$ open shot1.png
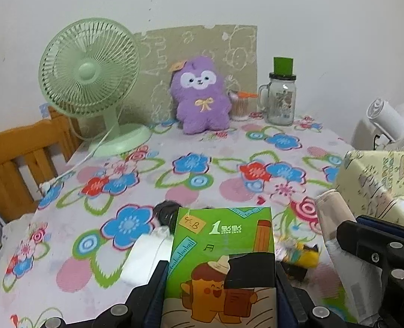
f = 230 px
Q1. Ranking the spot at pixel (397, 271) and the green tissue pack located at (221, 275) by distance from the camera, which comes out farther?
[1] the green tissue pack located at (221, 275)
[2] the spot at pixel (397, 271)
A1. 1

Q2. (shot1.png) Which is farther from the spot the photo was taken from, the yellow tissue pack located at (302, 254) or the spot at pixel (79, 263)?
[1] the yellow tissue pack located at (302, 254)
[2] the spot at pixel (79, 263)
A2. 2

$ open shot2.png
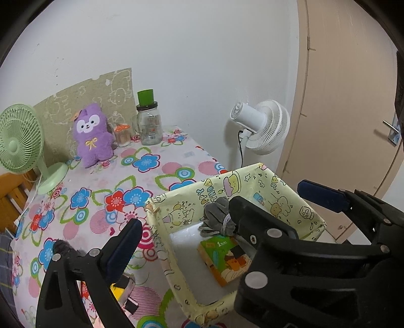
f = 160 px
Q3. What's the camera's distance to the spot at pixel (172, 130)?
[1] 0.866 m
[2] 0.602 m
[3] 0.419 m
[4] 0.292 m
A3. 2

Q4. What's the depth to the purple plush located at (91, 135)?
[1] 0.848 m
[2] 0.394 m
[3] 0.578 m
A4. 2

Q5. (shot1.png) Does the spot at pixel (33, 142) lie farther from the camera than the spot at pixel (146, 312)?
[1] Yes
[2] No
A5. 1

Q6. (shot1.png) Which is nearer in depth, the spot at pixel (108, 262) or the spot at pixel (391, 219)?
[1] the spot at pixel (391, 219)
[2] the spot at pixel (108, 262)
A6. 1

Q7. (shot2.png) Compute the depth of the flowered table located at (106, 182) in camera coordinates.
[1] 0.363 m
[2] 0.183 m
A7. 1

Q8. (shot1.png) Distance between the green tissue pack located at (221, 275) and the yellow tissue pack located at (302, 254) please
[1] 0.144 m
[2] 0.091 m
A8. 1

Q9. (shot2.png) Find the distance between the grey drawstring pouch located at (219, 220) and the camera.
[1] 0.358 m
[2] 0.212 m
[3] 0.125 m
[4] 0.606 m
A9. 2

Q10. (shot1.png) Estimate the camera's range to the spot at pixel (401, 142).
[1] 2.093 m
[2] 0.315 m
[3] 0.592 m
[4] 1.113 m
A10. 3

